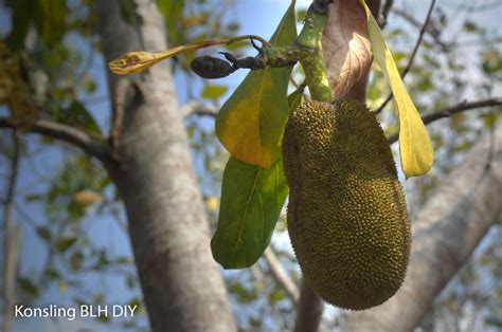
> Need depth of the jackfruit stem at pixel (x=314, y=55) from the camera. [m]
0.868 m
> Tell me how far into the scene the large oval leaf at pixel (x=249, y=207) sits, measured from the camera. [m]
0.974 m
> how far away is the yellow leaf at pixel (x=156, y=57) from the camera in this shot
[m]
0.870 m
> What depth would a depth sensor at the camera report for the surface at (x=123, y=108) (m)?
1.438 m
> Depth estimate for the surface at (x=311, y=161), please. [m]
0.847 m
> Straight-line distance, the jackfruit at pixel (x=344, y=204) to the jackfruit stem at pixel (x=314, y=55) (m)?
0.141 m
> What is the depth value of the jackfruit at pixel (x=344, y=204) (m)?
0.820 m
